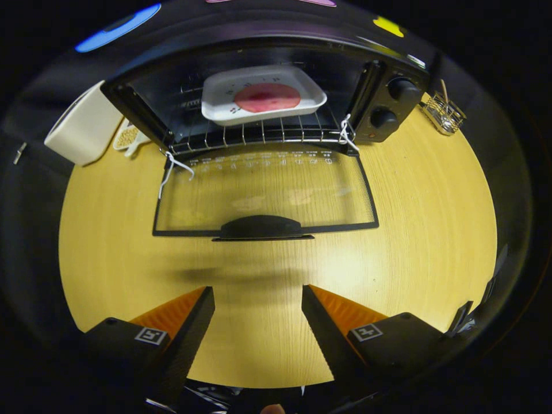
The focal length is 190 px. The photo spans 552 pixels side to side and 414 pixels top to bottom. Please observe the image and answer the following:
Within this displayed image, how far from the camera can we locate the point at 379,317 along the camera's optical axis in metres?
0.081

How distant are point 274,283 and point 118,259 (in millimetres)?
261

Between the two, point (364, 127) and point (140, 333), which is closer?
point (140, 333)

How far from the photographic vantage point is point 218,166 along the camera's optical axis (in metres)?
0.264

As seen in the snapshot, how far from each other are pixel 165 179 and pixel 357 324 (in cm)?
27.4

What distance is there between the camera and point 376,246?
233 millimetres

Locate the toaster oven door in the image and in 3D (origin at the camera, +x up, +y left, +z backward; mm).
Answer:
[265, 192], at (23, 13, -254)

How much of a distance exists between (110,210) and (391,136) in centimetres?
54.3

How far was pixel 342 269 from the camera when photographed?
0.224m

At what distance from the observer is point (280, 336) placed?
0.194m

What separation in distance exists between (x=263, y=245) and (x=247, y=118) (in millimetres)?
178

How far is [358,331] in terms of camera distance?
2.59 inches

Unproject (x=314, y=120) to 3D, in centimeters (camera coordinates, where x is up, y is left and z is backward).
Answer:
(12.8, -5.2, -21.7)

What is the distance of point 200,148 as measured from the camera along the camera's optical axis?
0.719ft

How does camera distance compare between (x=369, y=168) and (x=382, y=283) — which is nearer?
(x=382, y=283)

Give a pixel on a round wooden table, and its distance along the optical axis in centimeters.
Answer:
(402, 230), 23.8 centimeters

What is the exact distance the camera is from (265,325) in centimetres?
19.9

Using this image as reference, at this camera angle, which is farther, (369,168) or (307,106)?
(369,168)

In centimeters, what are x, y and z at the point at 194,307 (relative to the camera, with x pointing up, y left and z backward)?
(-7.9, 5.4, -10.2)
